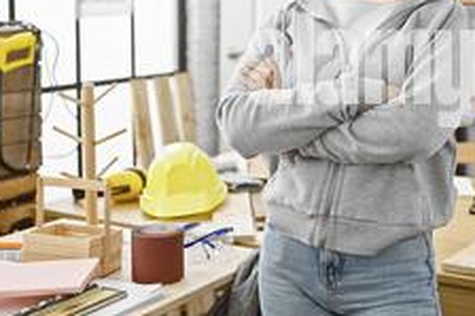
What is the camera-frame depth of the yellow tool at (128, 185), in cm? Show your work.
Edges: (105, 183), (145, 183)
Physical size across the line of sight ≈ 11.0 cm
Size in pixels = 145 - 105 = 40 px
Focal length ≈ 920 px
Distance = focal length * physical size / size in pixels = 920 * 11.0 / 40 = 253.0 cm
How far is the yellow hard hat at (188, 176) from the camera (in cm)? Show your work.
Edges: (141, 193), (227, 193)
Physical size across the line of sight ≈ 23.1 cm
Size in pixels = 227 - 141 = 86 px
Distance = focal length * physical size / size in pixels = 920 * 23.1 / 86 = 247.1 cm
